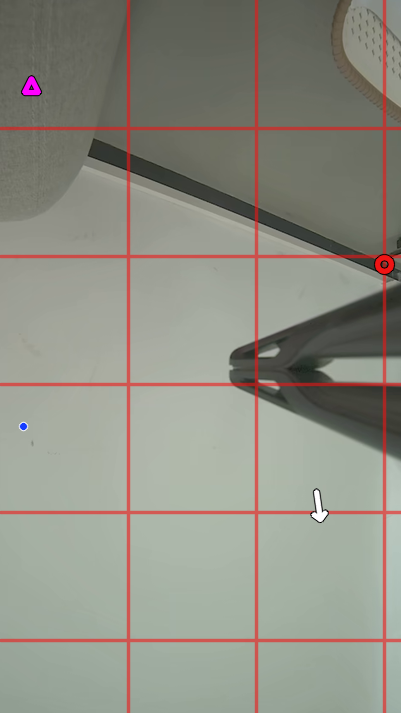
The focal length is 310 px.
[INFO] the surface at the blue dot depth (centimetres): 52.6
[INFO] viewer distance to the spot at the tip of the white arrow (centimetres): 80.4
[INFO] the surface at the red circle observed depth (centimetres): 101.3
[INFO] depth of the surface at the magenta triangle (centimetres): 18.8
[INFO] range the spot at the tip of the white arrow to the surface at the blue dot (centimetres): 74.9
